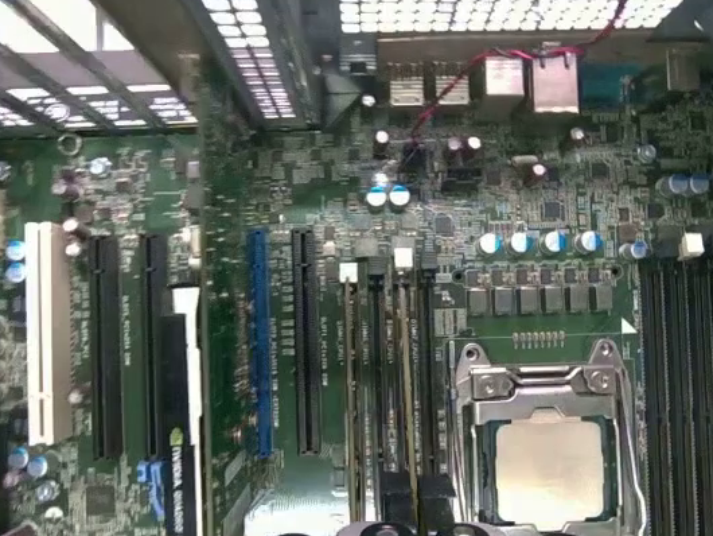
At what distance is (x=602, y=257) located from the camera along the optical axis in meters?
0.219

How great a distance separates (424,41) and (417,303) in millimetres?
99

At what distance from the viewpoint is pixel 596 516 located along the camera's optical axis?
0.205m

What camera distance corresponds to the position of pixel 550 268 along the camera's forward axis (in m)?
0.219

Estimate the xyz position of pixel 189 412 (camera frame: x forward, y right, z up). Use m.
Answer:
(0.150, -0.047, -0.041)

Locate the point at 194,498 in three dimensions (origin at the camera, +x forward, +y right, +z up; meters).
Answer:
(0.148, -0.045, -0.065)

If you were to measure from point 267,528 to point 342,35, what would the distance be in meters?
0.192

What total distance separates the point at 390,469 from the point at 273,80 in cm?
15.3

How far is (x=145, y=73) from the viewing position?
174 millimetres

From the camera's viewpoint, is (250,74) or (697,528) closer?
(250,74)

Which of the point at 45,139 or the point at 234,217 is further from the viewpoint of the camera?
the point at 45,139

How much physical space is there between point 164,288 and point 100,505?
0.092 meters

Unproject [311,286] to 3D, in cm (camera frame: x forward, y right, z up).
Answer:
(21.6, -1.8, -0.7)

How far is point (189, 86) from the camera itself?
16.0cm

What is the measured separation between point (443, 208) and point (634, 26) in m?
0.094

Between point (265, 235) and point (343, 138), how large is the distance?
5.2 centimetres

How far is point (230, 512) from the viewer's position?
0.538ft

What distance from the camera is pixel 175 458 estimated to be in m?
0.149

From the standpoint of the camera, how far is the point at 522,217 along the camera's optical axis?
0.727 feet

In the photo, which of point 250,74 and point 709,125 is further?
point 709,125

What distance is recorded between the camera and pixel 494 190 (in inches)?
8.77
